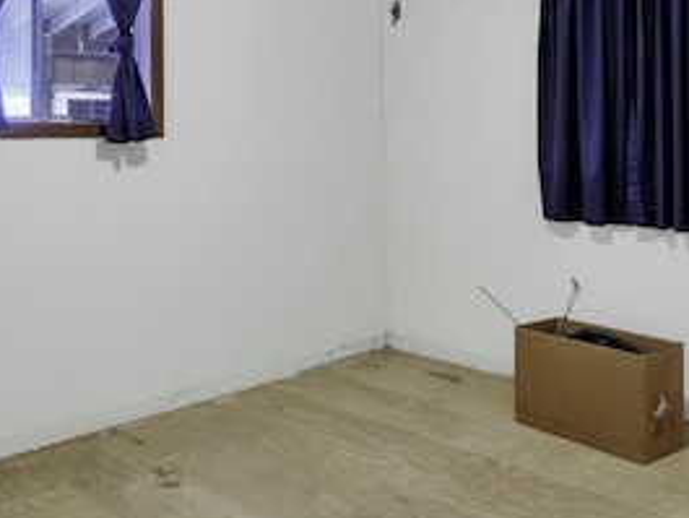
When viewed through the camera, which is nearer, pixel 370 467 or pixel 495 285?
pixel 370 467

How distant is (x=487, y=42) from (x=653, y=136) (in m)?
0.97

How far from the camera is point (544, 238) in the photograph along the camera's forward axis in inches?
158

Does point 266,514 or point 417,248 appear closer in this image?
point 266,514

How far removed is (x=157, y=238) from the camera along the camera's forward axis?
11.5ft

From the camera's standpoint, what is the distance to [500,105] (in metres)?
4.06

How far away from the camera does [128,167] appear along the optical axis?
3353mm

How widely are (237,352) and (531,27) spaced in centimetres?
212

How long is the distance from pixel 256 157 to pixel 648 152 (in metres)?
1.77

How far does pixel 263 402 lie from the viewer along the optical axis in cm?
378

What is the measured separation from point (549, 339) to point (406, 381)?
92 centimetres

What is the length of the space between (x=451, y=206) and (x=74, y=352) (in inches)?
81.6

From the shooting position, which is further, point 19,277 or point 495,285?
point 495,285

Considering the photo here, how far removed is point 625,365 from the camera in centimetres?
315

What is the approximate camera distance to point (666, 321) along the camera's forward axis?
3.70 m

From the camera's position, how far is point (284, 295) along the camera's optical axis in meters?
4.11

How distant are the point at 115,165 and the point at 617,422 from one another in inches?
86.9

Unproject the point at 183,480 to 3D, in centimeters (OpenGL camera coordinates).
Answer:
(-58, -76, -295)

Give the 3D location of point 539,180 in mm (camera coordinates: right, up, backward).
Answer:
(931, 394, -3956)

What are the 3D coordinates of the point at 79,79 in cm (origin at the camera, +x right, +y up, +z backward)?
(-110, 75, -320)

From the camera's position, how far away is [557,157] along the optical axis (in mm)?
3791

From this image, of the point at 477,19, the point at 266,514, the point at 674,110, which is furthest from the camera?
the point at 477,19

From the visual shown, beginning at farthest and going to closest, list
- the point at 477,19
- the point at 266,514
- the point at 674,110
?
the point at 477,19 → the point at 674,110 → the point at 266,514
